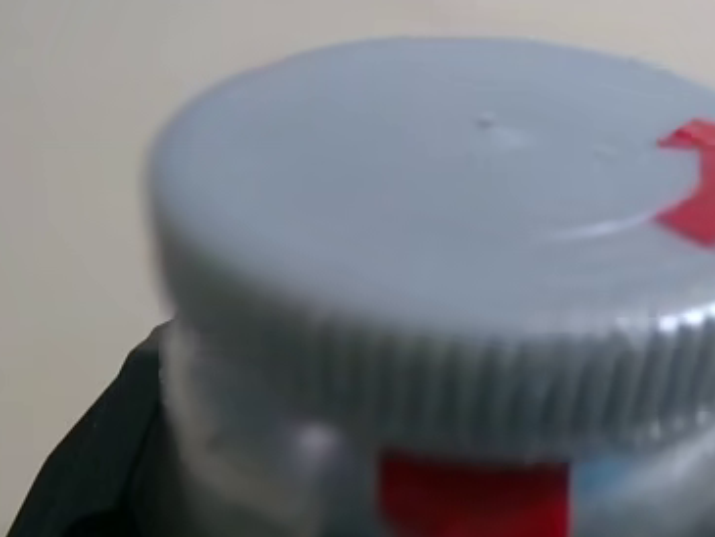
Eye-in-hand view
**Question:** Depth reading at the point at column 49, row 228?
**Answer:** 11.3 inches

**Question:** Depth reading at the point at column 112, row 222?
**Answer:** 11.4 inches

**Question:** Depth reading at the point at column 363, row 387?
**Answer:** 2.5 inches

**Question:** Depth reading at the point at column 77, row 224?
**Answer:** 11.4 inches

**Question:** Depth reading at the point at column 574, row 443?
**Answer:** 2.5 inches

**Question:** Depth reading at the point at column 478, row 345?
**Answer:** 2.3 inches

